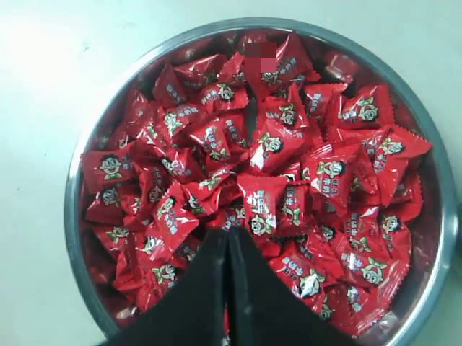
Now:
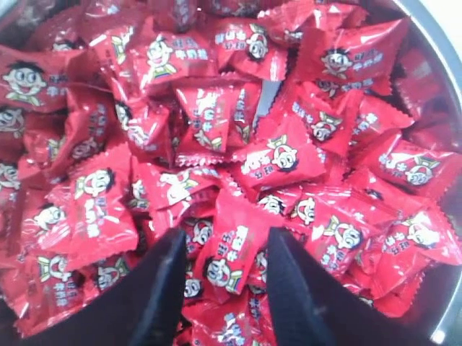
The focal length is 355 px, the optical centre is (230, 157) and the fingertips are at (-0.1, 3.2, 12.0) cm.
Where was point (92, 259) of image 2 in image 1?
[178, 244]
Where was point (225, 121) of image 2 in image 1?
[222, 137]
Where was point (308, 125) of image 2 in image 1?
[279, 119]
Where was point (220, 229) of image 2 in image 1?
[247, 198]
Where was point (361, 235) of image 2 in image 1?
[342, 163]
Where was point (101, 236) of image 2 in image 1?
[178, 230]
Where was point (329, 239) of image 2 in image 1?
[322, 175]
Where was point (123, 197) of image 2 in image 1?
[184, 206]
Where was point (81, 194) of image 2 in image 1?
[161, 215]
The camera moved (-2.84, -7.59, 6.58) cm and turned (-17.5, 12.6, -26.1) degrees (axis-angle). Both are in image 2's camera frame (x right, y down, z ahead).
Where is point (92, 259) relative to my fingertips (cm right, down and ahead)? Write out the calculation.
In image 1: (178, 244)
Lens distortion: small
With the camera's turn undone = (178, 244) rotated by (17.5, -12.6, 26.1) degrees = (87, 88)
Disparity in y = 88 − 259 = -171 px
Pixels from centre = 88 − 157 = -69 px
Depth = (focal length × move down − pixels from centre × move ahead) ÷ disparity = (355 × (-7.59) − (-69) × 6.58) ÷ (-171) = (-2694.45 − (-454.02)) ÷ (-171) = -2240.43 ÷ (-171) = 13.1 cm
Right of the camera = (x − centre x) × depth ÷ focal length = (92 − 230) × 13.1 ÷ 355 = -5.1 cm
Down from the camera = (y − centre y) × depth ÷ focal length = (259 − 157) × 13.1 ÷ 355 = 3.8 cm
Offset = (right, down, depth) − fingertips = (-5.1, 3.8, 13.1) − (-0.1, 3.2, 12.0) = (-5.0, 0.6, 1.1) cm
Between the fingers? maybe
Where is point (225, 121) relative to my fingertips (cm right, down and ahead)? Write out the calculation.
In image 1: (222, 137)
Lens distortion: small
With the camera's turn undone = (222, 137) rotated by (17.5, -12.6, 26.1) degrees = (178, 4)
Disparity in y = 4 − 121 = -117 px
Pixels from centre = 4 − 157 = -153 px
Depth = (focal length × move down − pixels from centre × move ahead) ÷ disparity = (355 × (-7.59) − (-153) × 6.58) ÷ (-117) = (-2694.45 − (-1006.74)) ÷ (-117) = -1687.71 ÷ (-117) = 14.4 cm
Right of the camera = (x − centre x) × depth ÷ focal length = (225 − 230) × 14.4 ÷ 355 = -0.2 cm
Down from the camera = (y − centre y) × depth ÷ focal length = (121 − 157) × 14.4 ÷ 355 = -1.5 cm
Offset = (right, down, depth) − fingertips = (-0.2, -1.5, 14.4) − (-0.1, 3.2, 12.0) = (-0.1, -4.7, 2.4) cm
Between the fingers? no
